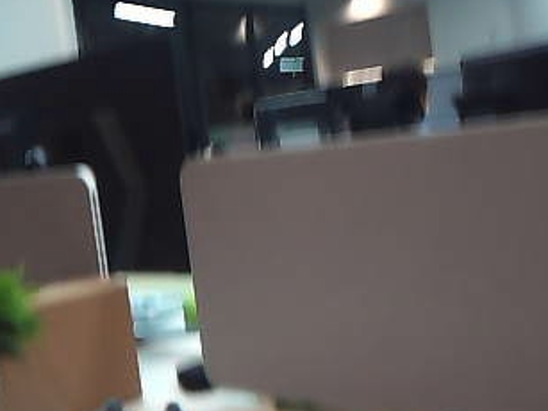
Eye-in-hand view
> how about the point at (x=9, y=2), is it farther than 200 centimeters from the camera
Yes
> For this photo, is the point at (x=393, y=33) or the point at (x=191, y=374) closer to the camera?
The point at (x=191, y=374)
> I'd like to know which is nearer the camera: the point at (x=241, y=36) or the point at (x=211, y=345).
The point at (x=211, y=345)
